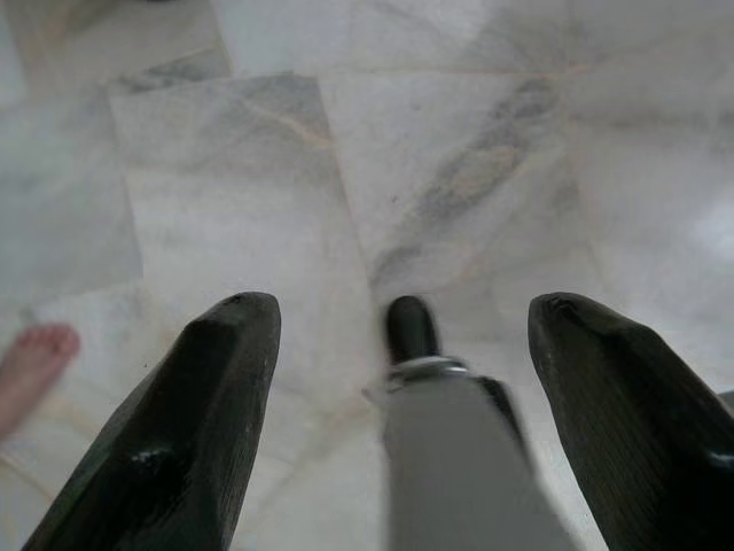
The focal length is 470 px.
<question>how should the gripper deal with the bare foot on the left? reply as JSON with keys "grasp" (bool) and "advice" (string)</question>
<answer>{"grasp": false, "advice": "It's part of a person, so keep the fingers clear and don't move toward it."}</answer>
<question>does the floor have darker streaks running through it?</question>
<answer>Yes, there are dark grey streaks across the pale tiles.</answer>
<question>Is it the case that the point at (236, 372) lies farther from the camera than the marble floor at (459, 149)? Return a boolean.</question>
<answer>False</answer>
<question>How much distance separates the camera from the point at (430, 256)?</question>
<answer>67.2 centimetres</answer>
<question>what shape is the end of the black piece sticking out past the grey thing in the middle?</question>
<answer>It's a rounded, elongated tip, like a blunt oval.</answer>
